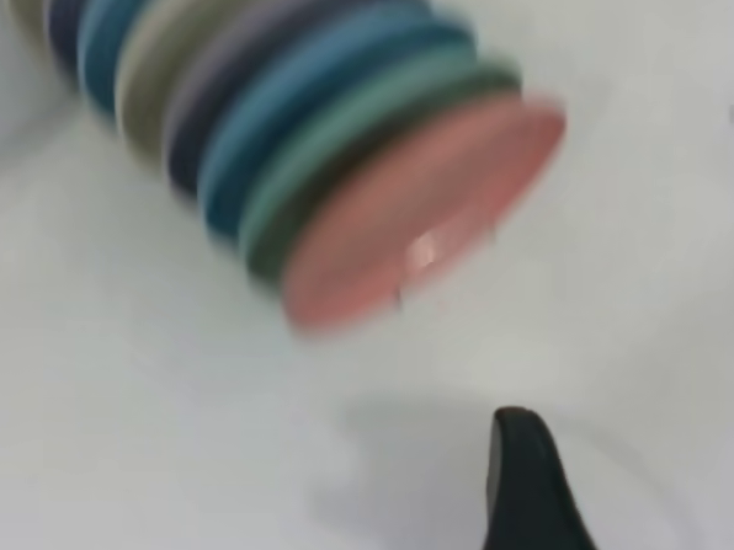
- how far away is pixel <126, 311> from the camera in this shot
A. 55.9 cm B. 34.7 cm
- A
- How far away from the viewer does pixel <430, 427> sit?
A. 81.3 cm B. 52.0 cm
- B
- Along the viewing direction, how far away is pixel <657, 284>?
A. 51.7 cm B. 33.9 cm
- A
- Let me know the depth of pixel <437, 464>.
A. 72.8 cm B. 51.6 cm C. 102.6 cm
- B
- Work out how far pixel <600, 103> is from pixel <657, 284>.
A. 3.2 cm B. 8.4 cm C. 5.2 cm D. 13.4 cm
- D
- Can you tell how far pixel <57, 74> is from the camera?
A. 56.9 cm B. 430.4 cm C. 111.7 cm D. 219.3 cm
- A
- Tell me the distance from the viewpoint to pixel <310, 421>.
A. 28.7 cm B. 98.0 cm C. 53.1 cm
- C
